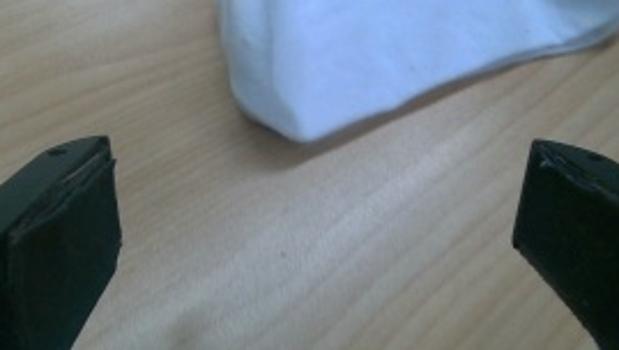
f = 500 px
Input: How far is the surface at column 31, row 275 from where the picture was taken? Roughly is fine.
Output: 7 cm
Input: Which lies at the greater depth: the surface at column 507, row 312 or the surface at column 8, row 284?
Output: the surface at column 507, row 312
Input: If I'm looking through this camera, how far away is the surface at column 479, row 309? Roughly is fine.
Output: 16 cm
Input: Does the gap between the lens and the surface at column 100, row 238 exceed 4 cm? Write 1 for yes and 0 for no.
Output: 1
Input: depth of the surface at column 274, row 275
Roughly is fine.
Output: 16 cm
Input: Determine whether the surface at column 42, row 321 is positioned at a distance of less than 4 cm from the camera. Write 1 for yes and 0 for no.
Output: 0
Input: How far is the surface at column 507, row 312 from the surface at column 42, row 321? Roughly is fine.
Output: 14 cm
